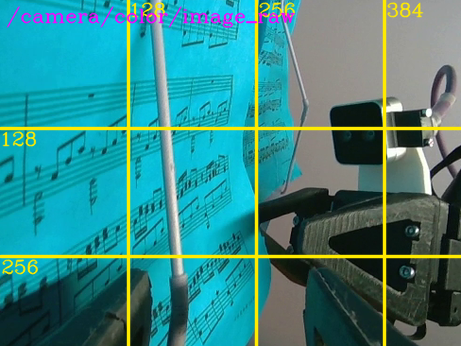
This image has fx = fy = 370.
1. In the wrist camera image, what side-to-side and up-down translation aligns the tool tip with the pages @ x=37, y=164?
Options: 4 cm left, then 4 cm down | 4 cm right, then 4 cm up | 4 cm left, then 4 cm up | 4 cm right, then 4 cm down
4 cm left, then 4 cm up
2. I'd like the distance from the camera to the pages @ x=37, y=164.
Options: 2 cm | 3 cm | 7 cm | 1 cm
7 cm
